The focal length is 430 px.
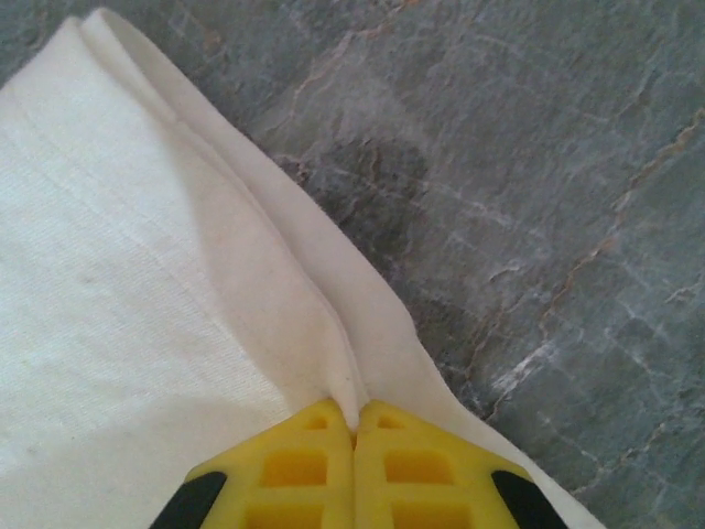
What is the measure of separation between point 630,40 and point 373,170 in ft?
0.192

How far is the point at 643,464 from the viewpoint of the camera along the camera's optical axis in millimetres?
102

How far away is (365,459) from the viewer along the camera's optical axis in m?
0.067

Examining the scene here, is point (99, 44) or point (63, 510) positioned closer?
point (99, 44)

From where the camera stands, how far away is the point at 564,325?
0.316 ft

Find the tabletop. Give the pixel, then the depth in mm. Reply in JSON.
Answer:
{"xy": [551, 165], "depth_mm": 91}

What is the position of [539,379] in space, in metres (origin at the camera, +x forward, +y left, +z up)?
(0.098, -0.042, -0.027)

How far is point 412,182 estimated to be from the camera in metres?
0.091

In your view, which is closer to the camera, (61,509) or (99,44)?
(99,44)

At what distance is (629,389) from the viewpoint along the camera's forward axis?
99mm

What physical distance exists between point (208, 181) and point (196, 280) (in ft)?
0.067

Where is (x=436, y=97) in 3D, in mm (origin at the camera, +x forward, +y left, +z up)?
(88, -16, 34)

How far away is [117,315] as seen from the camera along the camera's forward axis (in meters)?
0.090

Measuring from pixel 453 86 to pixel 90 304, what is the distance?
0.088 meters

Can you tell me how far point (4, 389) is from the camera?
9.4cm

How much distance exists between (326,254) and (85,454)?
2.89 inches

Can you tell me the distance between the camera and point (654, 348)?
0.098 m
